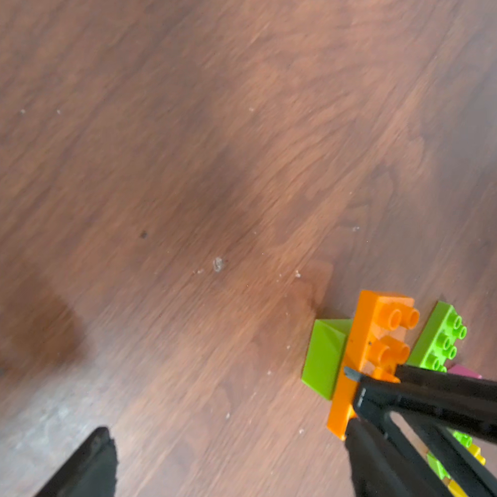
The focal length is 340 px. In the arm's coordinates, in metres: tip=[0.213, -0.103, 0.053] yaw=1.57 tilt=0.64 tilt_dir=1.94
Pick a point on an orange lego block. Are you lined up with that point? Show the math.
Orange lego block: at (375, 352)
Spot straight below the gripper: (168, 358)
Offset right in the picture ~ 0.081 m
Offset up in the picture ~ -0.009 m
Picture right, in the arm's axes = (cos(yaw), sin(yaw)) = (cos(1.57), sin(1.57)) = (0.001, 1.000)
Picture up, in the arm's axes = (-sin(yaw), cos(yaw)) = (-1.000, 0.001)
Move = offset right * picture right + offset up * picture up = 0.081 * (0.001, 1.000) + (-0.009) * (-1.000, 0.001) = (0.009, 0.081) m
Goal = tip + move = (0.213, -0.103) + (0.009, 0.081) = (0.222, -0.022) m
Length of the move = sqrt(0.009**2 + 0.081**2) = 0.081 m
Lined up (within 0.02 m)? 0.081 >= 0.02, so no
